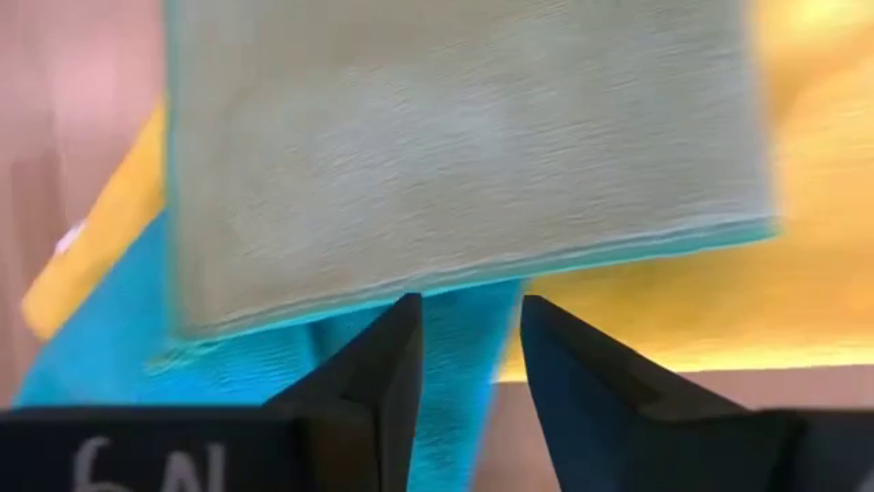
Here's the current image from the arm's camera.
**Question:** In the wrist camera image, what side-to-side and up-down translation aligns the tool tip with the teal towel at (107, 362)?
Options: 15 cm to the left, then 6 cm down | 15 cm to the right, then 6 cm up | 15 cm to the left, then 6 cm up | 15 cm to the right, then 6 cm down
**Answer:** 15 cm to the left, then 6 cm down

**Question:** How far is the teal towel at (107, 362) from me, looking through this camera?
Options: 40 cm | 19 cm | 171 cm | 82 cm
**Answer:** 19 cm

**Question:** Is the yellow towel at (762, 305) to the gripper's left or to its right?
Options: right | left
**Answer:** right

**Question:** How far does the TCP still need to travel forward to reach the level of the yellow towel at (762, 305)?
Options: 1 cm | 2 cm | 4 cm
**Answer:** 2 cm

